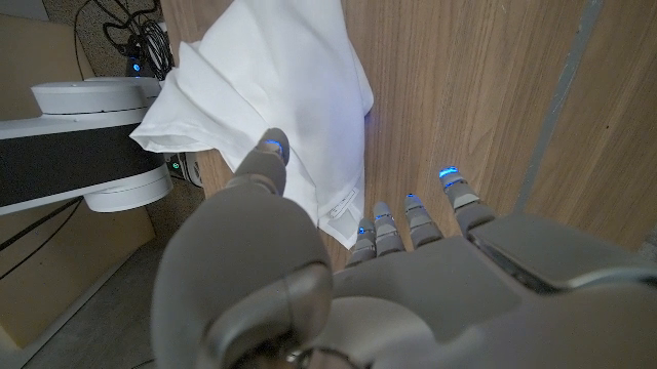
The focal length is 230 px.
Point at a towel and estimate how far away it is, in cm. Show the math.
Location: (277, 92)
Endpoints: (181, 44), (364, 134)
Size in pixels = sqrt((364 - 181)^2 + (134 - 44)^2) = 204 px
True size: about 19.8 cm
Depth = focal length * true size / size in pixels = 230 * 19.8 / 204 = 22.3 cm
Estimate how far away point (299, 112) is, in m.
0.226
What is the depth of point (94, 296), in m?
1.036
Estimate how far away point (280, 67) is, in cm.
20.6
